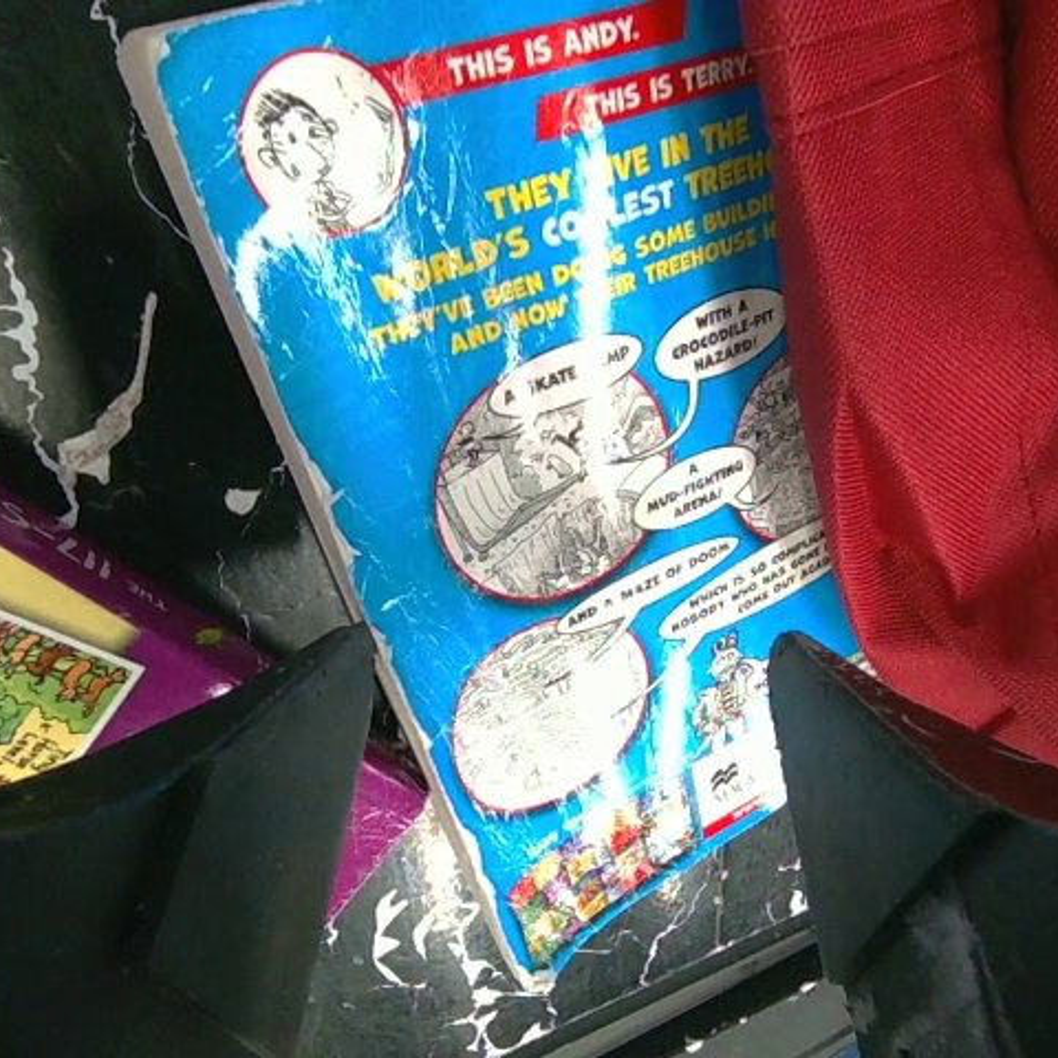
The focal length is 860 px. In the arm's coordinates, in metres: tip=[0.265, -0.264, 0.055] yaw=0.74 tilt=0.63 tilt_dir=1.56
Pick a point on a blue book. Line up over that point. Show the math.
Blue book: pixel (576, 441)
Going straight down, the gripper lands at: (525, 601)
Error right in the picture ≈ 0.009 m
Error up in the picture ≈ 0.031 m
Picture right, in the arm's axes = (cos(yaw), sin(yaw)) = (cos(0.74), sin(0.74)) = (0.738, 0.674)
Picture up, in the arm's axes = (-sin(yaw), cos(yaw)) = (-0.674, 0.738)
Move = error right * picture right + error up * picture up = 0.009 * (0.738, 0.674) + 0.031 * (-0.674, 0.738) = (-0.014, 0.029) m
Goal = tip + move = (0.265, -0.264) + (-0.014, 0.029) = (0.251, -0.235) m
Length of the move = sqrt((-0.014)^2 + 0.029^2) = 0.032 m
Lined up before moving (within 0.02 m)? 0.032 >= 0.02, so no
